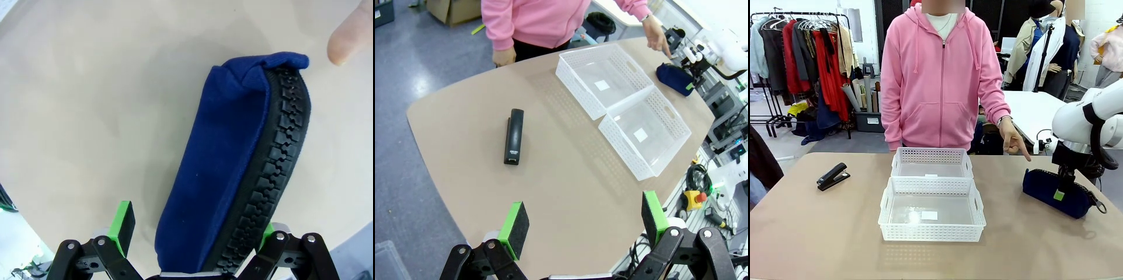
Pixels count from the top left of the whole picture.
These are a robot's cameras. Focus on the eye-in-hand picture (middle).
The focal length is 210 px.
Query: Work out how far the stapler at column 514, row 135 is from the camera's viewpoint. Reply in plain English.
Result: Roughly 435 millimeters from the viewpoint.
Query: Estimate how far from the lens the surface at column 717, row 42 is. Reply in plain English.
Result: Roughly 614 millimeters from the viewpoint.
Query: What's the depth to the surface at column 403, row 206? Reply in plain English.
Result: 1005 millimeters from the camera.
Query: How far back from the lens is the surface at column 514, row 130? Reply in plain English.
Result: It's 438 millimeters away.
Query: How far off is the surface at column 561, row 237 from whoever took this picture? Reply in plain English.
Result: It's about 422 millimeters away.
